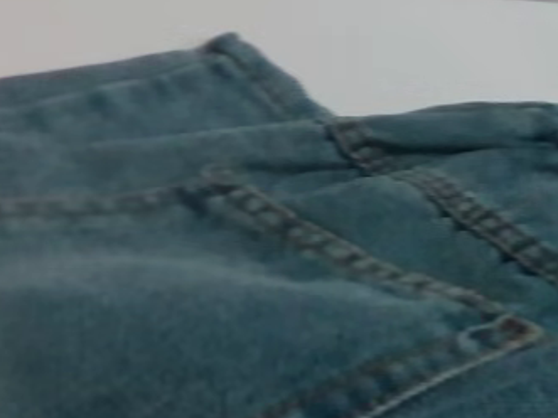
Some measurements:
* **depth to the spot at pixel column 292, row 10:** 43.9 centimeters
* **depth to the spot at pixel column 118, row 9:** 36.7 centimeters
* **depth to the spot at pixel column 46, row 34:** 33.4 centimeters
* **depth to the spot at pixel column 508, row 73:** 49.0 centimeters
